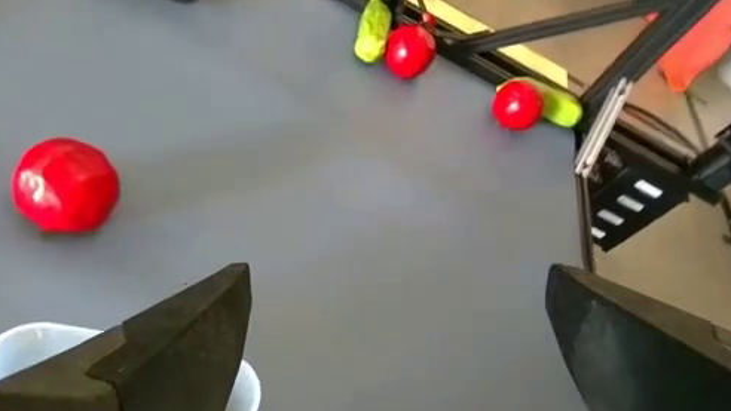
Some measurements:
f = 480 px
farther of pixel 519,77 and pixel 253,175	Pixel 519,77.
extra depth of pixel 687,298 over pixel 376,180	159 cm.
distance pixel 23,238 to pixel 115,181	8 cm.
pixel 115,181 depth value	35 cm.
